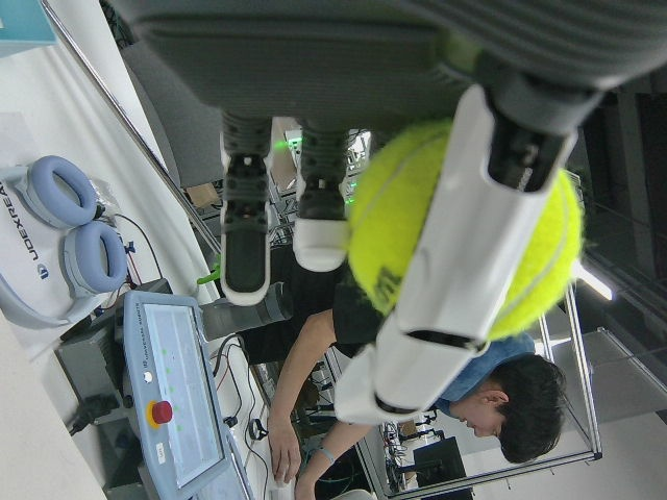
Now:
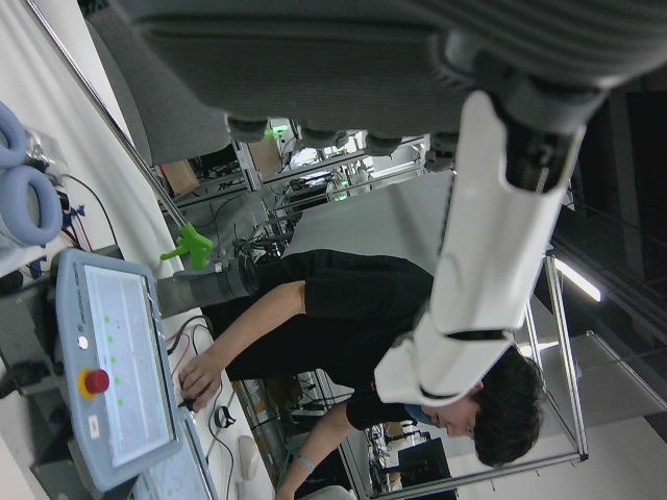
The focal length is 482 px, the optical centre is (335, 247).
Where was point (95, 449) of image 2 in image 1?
[163, 473]
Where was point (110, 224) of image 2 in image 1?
[155, 256]
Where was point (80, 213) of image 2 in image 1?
[131, 249]
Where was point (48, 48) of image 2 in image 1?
[94, 94]
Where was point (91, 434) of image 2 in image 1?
[159, 460]
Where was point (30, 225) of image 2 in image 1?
[103, 275]
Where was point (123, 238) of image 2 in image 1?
[165, 267]
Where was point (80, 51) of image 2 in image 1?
[121, 92]
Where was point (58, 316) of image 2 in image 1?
[127, 354]
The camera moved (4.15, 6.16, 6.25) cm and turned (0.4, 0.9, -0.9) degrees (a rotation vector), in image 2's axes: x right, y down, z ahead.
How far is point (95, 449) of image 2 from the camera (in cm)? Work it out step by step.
In image 1: (163, 473)
Lens distortion: small
With the camera's turn undone = (163, 473) rotated by (-0.4, -0.9, 0.9) degrees = (150, 476)
Disparity in x = 150 - 95 = 55 px
Pixels from centre = 150 - 335 = -185 px
Depth = (focal length * move right - pixels from centre * move ahead) / disparity = (482 * 4.15 - (-185) * 6.25) / 55 = (2000.3 - (-1156.25)) / 55 = 3156.55 / 55 = 57.4 cm
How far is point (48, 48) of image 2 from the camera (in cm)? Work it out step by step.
In image 1: (94, 94)
Lens distortion: small
With the camera's turn undone = (94, 94) rotated by (-0.4, -0.9, 0.9) degrees = (87, 93)
Disparity in y = 93 - 48 = 45 px
Pixels from centre = 93 - 247 = -154 px
Depth = (focal length * move down - pixels from centre * move ahead) / disparity = (482 * 6.16 - (-154) * 6.25) / 45 = (2969.12 - (-962.5)) / 45 = 3931.62 / 45 = 87.4 cm
